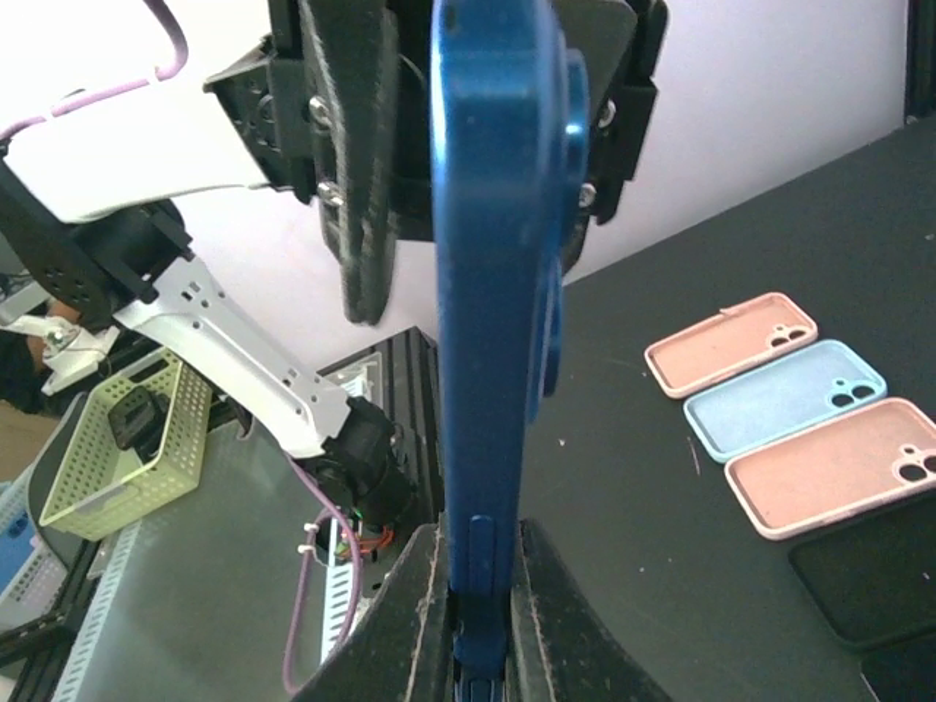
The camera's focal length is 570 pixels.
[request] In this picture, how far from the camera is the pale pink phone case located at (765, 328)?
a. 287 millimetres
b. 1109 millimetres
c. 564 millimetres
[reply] c
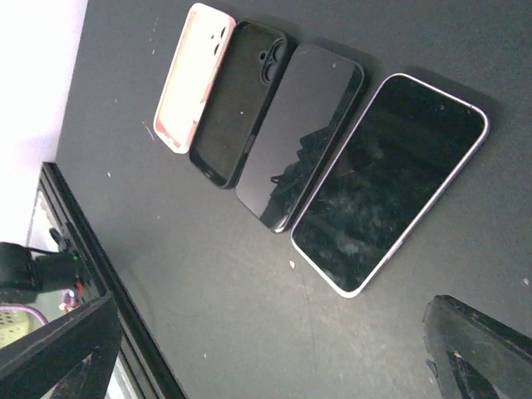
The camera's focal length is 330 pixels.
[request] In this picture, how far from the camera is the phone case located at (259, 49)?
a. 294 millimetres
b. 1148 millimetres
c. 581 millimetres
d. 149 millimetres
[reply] a
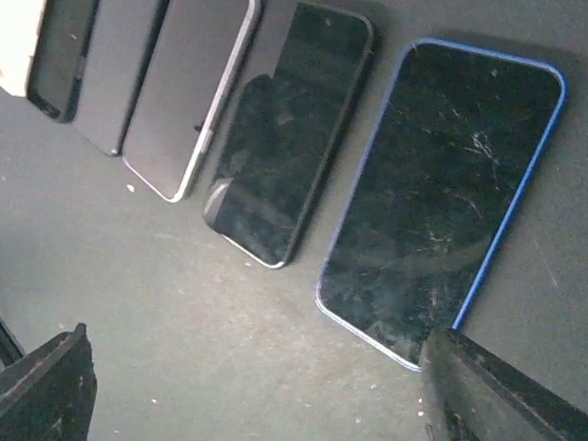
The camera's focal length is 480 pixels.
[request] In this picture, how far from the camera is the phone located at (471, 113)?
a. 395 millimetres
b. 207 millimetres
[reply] b
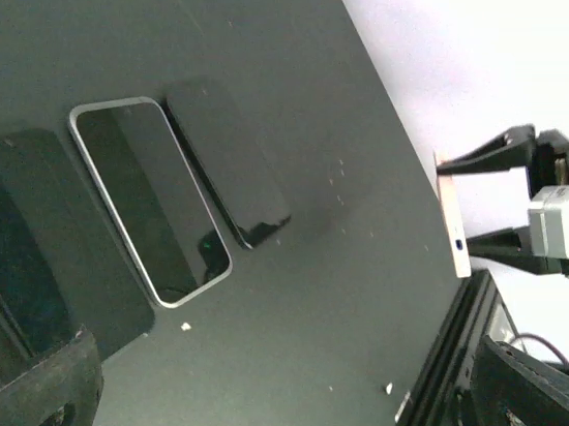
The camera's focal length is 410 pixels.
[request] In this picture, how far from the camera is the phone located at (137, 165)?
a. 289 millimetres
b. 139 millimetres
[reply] a
